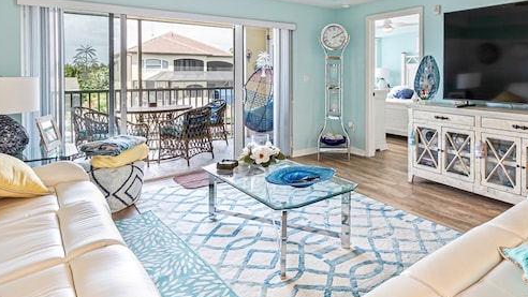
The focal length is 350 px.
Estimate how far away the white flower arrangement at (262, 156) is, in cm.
285.2
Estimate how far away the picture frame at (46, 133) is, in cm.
311.7
